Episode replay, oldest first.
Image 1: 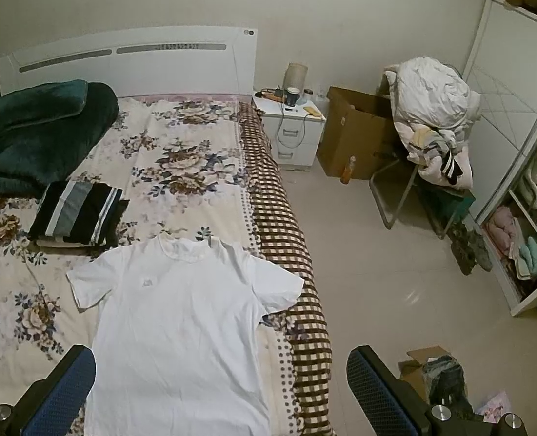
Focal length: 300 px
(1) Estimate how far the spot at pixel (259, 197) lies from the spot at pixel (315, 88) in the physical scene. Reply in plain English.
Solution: The direct distance between the spot at pixel (315, 88) and the spot at pixel (259, 197) works out to 1.30 m.
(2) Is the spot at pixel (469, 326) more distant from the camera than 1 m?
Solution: yes
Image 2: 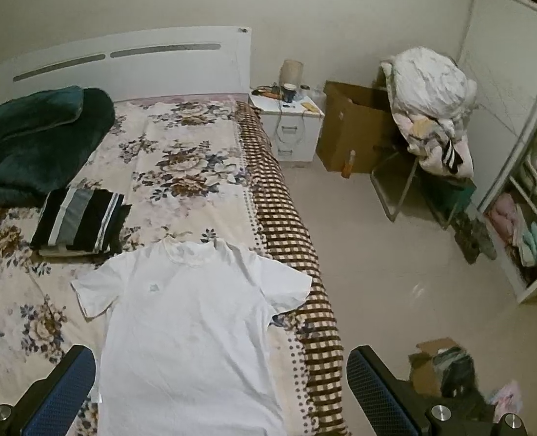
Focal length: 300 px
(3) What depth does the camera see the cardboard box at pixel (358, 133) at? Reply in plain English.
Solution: From where the picture was taken, the cardboard box at pixel (358, 133) is about 1.98 m away.
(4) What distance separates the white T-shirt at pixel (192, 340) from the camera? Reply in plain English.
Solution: The picture puts the white T-shirt at pixel (192, 340) at a depth of 0.73 m.
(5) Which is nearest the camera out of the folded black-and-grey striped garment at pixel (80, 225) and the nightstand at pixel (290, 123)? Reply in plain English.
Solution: For the folded black-and-grey striped garment at pixel (80, 225) versus the nightstand at pixel (290, 123), closer to the camera is the folded black-and-grey striped garment.
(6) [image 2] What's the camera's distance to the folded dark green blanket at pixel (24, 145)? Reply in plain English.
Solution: The folded dark green blanket at pixel (24, 145) sits 1.00 m from the camera.
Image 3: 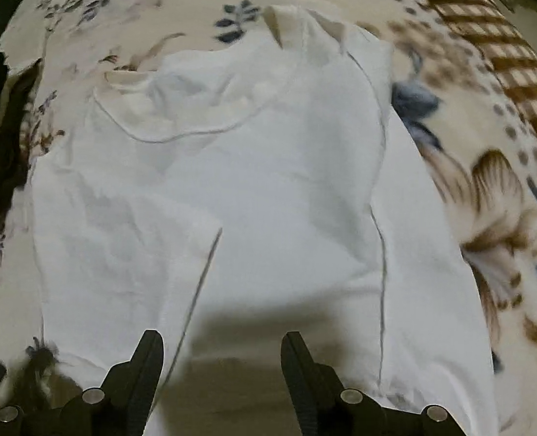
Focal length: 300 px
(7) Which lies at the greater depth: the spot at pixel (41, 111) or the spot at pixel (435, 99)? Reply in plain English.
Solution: Of the spot at pixel (41, 111) and the spot at pixel (435, 99), the one with the larger depth is the spot at pixel (41, 111).
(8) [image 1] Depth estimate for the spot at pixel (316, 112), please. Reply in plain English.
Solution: The estimated depth of the spot at pixel (316, 112) from the camera is 1.92 m.
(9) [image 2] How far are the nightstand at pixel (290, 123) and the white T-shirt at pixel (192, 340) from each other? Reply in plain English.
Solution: The distance from the nightstand at pixel (290, 123) to the white T-shirt at pixel (192, 340) is 1.50 m.
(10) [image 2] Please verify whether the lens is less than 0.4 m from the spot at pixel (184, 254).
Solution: no
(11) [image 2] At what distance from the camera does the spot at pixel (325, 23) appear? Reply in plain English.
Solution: The distance from the camera to the spot at pixel (325, 23) is 1.70 m.
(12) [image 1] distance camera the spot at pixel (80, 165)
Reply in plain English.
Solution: Along the camera's viewing axis, the spot at pixel (80, 165) is 1.10 m out.
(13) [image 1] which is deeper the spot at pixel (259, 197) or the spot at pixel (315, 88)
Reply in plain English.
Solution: Checking the spot at pixel (259, 197) against the spot at pixel (315, 88), the farther from the camera turns out to be the spot at pixel (315, 88).
